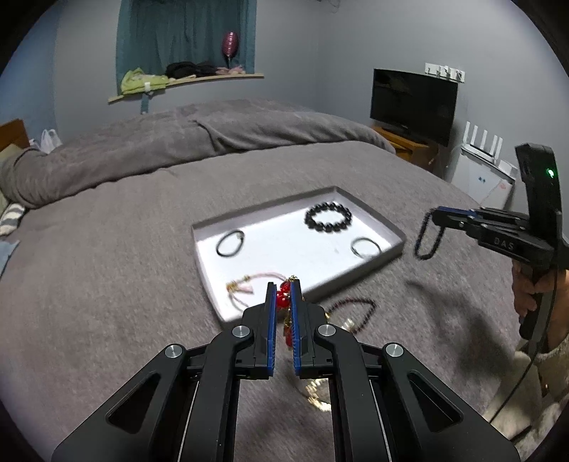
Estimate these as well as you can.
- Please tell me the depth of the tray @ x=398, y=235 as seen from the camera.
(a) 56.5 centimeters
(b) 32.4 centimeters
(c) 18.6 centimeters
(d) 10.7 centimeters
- b
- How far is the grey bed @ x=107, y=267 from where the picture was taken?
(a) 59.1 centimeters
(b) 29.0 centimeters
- b
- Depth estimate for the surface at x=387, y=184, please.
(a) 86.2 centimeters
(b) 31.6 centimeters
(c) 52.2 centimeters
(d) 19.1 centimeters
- c
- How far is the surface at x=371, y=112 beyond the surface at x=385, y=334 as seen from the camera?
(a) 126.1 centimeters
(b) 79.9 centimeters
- a
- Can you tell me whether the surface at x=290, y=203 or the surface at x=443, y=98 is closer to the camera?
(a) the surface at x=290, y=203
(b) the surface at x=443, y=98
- a
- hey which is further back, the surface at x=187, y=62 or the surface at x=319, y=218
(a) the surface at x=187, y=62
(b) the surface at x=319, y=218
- a
